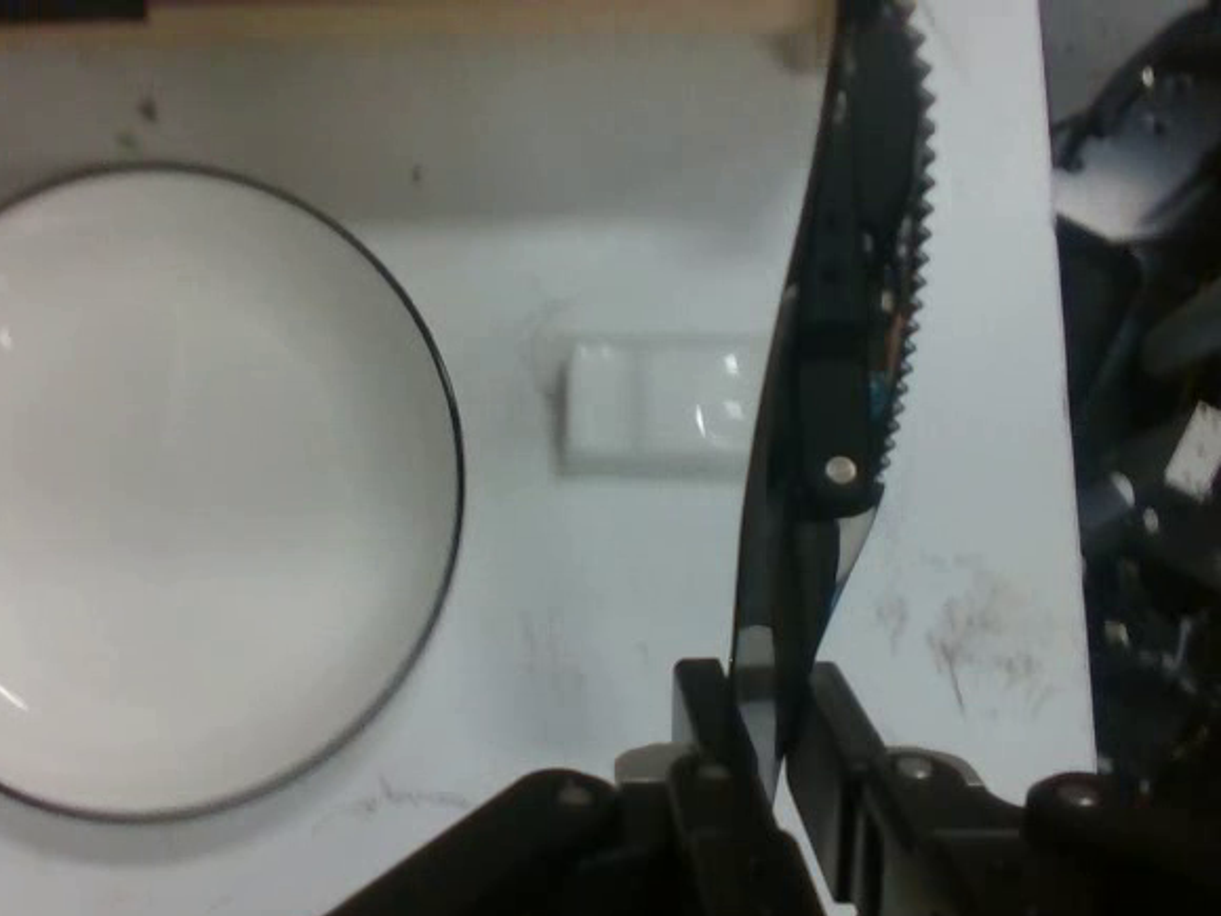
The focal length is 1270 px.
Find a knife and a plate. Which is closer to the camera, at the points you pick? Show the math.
Knife: pixel (841, 359), depth ≈ 14.7 cm
Plate: pixel (137, 485), depth ≈ 36.7 cm
Depths: 14.7 < 36.7
Closer to the camera: knife
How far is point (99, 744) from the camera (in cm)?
35.3
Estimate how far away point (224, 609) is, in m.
0.361
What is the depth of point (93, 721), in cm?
35.6
